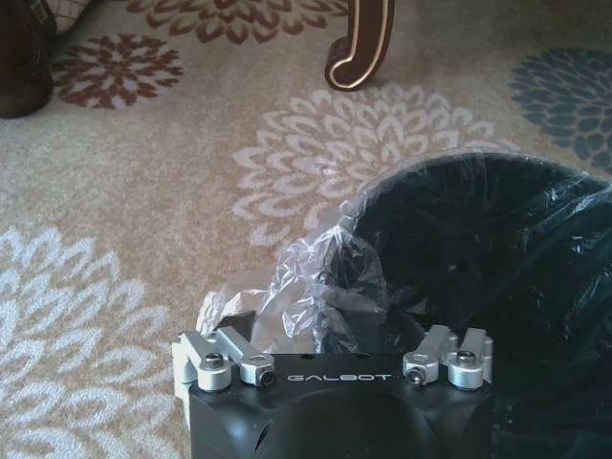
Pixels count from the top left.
Estimate depth: the curved table leg at (362, 43).
Answer:
The curved table leg at (362, 43) sits about 591 millimeters away.
how far between the point at (139, 267) and the curved table leg at (362, 43)
Answer:
roughly 468 millimeters
For the log: distance between the point at (79, 65) and the point at (29, 168)?
Answer:
Close to 244 millimeters.
The point at (139, 267) or the point at (29, 168), farther from camera?
Answer:
The point at (29, 168), by depth.
Depth to the point at (118, 438), please.
Answer:
Roughly 355 millimeters.
closer to camera: the point at (271, 226) or the point at (540, 149)?
Answer:
That would be the point at (271, 226).
At what distance from the camera does the point at (358, 109) appear?
Answer:
That's 637 millimeters.
what is distance of the point at (79, 65) to the camera
Answer:
Around 659 millimeters.
